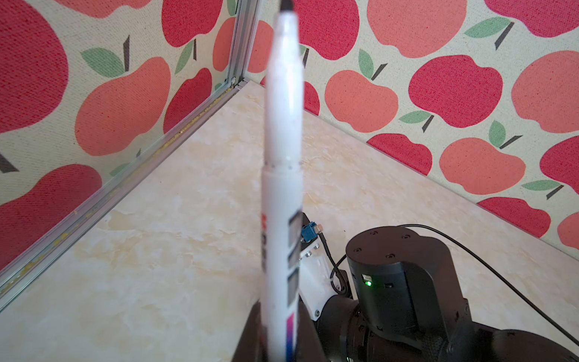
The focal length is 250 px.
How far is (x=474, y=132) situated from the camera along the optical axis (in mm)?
617

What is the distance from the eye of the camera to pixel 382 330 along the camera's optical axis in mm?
194

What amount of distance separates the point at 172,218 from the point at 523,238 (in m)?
0.82

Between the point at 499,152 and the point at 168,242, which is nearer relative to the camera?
the point at 168,242

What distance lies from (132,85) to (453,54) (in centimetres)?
61.9

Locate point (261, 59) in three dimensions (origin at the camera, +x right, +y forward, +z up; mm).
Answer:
(-76, 662, 307)

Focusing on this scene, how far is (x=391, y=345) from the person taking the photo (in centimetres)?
20.7

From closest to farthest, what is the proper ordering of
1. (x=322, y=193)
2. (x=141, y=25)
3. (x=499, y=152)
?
(x=141, y=25)
(x=322, y=193)
(x=499, y=152)

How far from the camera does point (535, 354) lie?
174 millimetres

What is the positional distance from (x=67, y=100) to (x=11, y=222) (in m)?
0.15

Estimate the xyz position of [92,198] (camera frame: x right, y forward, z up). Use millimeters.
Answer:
(-314, 385, -25)

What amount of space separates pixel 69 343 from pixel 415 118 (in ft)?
2.40

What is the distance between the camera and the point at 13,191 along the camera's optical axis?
0.26 metres

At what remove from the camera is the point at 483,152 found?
0.64m

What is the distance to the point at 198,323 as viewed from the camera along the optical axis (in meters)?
0.31

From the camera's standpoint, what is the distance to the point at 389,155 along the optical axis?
716 mm

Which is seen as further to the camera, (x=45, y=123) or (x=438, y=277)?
(x=45, y=123)

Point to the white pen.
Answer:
(283,147)
